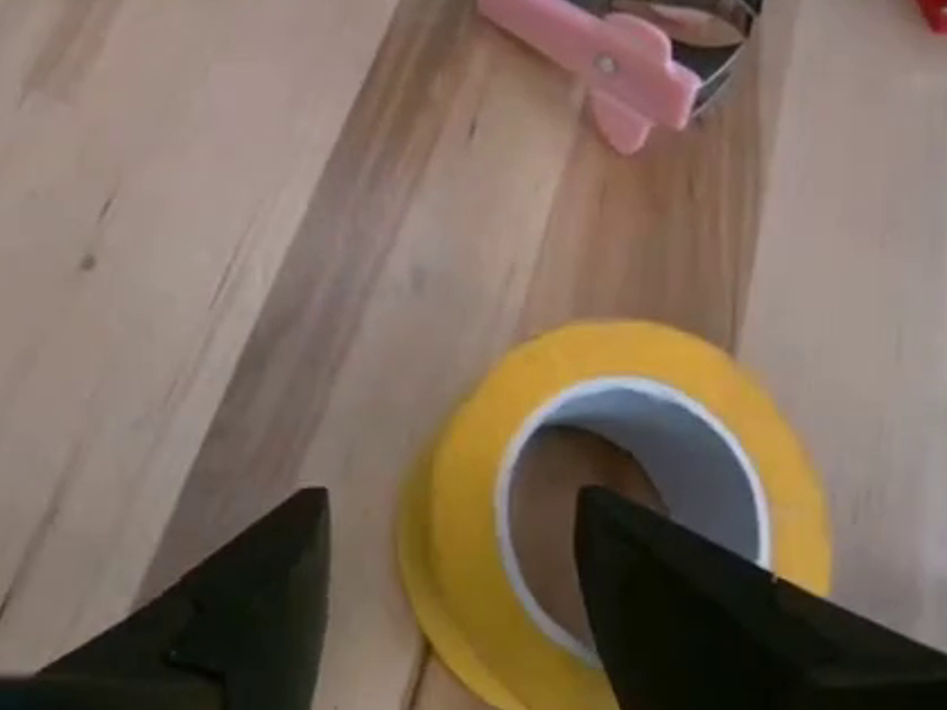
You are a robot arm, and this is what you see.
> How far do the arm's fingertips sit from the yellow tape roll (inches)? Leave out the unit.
1.3
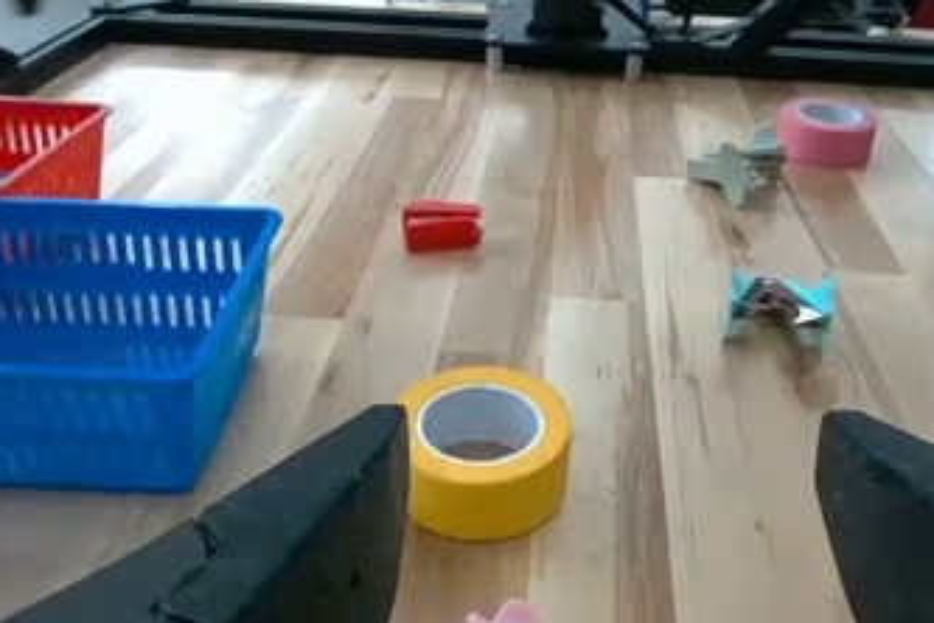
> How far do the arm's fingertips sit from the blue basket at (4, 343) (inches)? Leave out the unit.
13.6
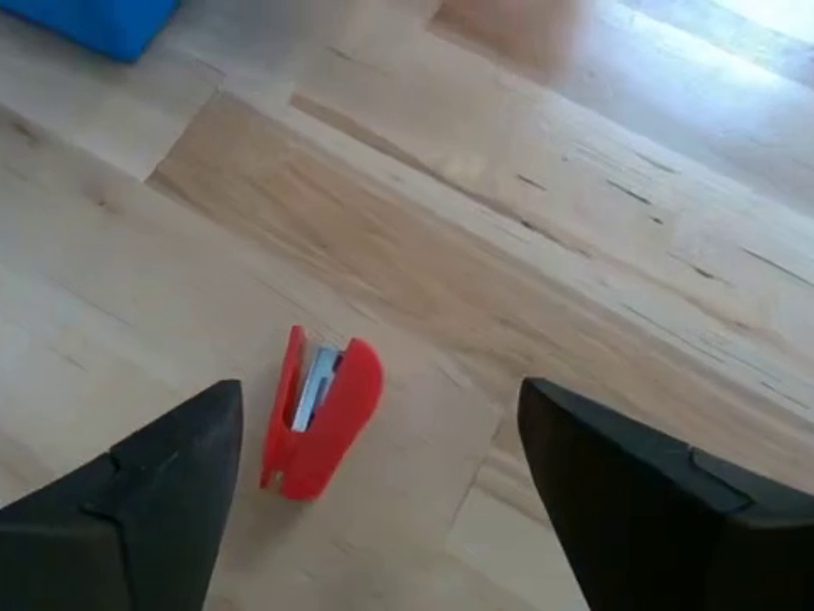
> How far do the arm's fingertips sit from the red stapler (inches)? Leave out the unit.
0.8
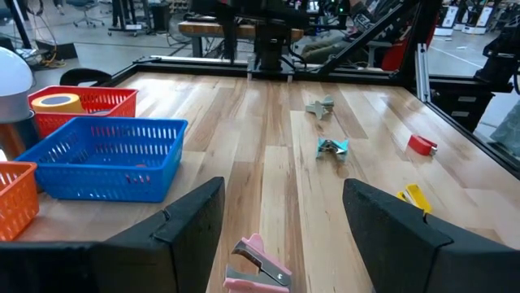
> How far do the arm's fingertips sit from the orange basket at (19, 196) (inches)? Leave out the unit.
10.8
